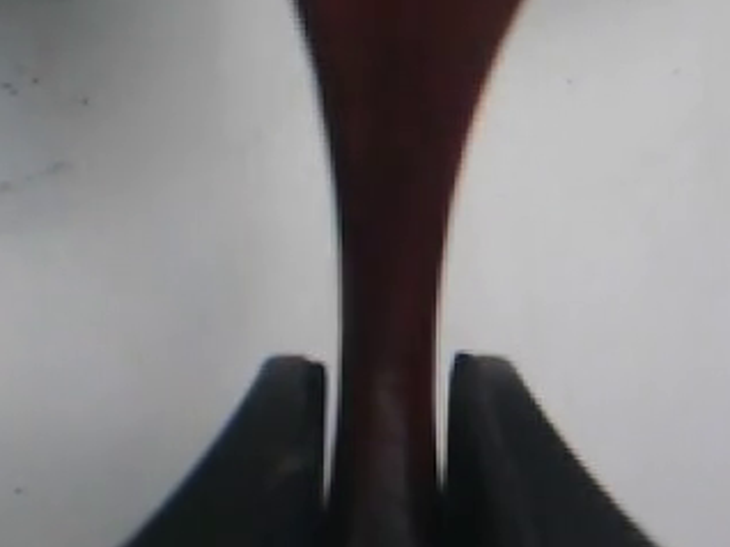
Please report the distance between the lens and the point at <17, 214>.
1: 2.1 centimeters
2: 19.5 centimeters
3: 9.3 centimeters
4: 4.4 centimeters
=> 2
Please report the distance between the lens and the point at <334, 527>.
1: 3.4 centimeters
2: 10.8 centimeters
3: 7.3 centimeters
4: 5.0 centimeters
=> 2
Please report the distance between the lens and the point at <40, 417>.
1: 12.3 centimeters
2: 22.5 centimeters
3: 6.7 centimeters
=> 2
